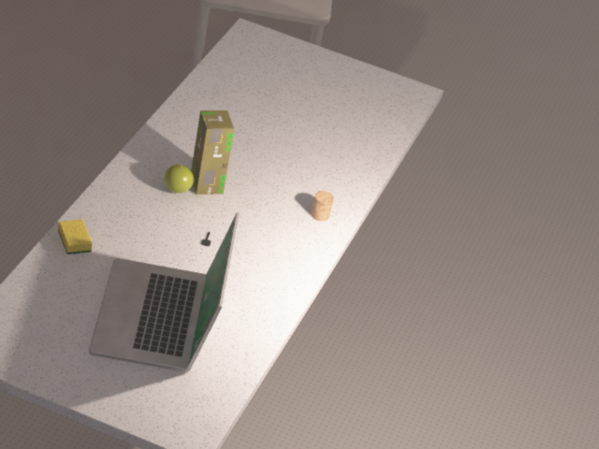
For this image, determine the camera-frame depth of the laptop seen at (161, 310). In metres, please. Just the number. 3.81
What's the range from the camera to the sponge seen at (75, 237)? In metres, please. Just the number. 3.94
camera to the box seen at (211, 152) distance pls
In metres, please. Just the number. 4.11
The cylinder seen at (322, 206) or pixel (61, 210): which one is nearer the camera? cylinder seen at (322, 206)
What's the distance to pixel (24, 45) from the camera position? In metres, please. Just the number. 5.82
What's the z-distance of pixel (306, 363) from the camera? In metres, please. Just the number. 4.79
